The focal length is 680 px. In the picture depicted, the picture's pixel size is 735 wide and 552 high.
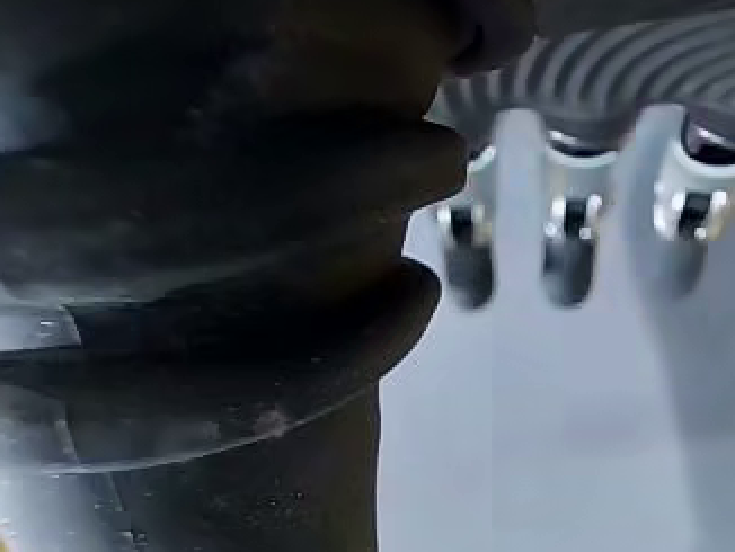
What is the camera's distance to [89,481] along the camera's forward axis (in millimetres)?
72

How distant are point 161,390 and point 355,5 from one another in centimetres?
3.6

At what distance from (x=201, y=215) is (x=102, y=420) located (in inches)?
0.81

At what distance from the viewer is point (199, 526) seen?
0.248 feet

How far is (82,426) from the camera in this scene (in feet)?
0.202

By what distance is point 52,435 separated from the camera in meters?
0.062

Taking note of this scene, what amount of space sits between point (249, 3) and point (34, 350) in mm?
35

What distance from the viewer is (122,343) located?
64mm

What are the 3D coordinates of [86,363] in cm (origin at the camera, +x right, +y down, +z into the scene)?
(-2.4, 0.8, 6.4)

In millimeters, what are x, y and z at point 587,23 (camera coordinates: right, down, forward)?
(28, -32, 90)

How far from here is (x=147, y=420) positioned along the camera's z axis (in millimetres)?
62

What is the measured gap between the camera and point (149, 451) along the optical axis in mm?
63

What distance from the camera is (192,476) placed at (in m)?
0.073

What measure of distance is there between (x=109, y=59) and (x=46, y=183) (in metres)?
0.010

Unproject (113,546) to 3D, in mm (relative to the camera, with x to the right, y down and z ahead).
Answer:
(-28, 30, 77)

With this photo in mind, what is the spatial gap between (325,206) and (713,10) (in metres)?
0.062

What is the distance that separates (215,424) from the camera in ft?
0.204
